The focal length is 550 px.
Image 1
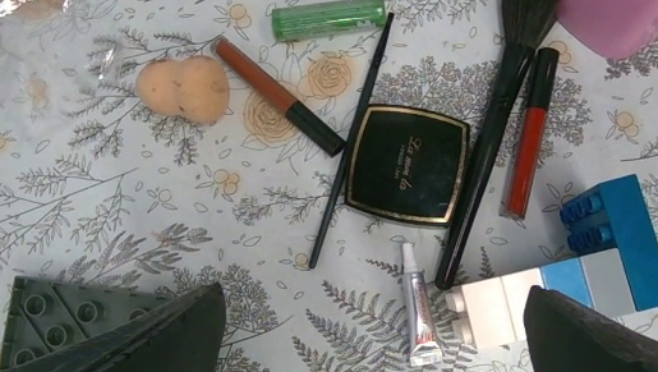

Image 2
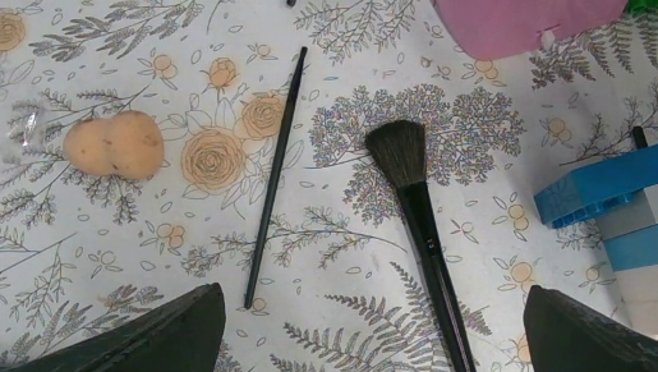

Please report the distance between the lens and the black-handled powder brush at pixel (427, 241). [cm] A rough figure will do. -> approximately 31 centimetres
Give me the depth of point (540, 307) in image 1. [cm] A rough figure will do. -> approximately 13 centimetres
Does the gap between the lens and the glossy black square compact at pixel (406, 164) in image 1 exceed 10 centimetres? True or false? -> true
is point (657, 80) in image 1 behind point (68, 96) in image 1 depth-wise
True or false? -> false
